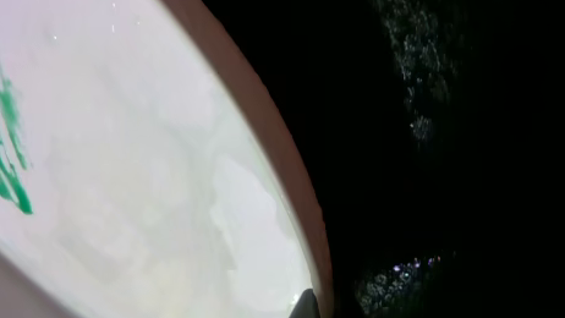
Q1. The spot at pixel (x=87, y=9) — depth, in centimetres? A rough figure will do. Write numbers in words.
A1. nine centimetres

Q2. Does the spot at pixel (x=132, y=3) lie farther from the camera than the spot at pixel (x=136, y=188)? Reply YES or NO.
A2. NO

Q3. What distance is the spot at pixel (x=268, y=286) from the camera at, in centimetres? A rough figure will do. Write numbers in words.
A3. ten centimetres

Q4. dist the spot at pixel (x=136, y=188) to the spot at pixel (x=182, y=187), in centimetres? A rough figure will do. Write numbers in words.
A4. two centimetres

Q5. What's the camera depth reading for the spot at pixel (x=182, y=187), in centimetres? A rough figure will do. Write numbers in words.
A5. eleven centimetres

